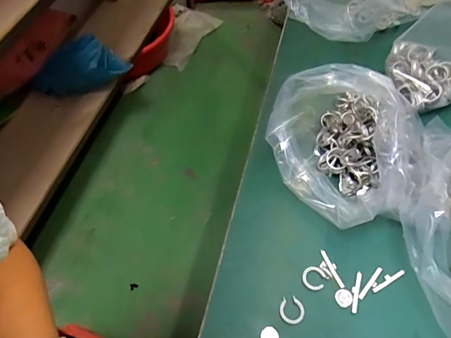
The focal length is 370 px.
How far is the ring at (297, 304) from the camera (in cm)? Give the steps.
Opposite edges: (293, 295), (293, 324)
True span ≈ 2.5 cm
Span in the image = 324 - 295 = 29 px
Depth = focal length × true span / span in the image = 370 × 2.5 / 29 = 31.9 cm
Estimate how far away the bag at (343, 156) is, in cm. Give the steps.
Opposite edges: (343, 64), (343, 229)
True span ≈ 16.3 cm
Span in the image = 229 - 64 = 165 px
Depth = focal length × true span / span in the image = 370 × 16.3 / 165 = 36.6 cm
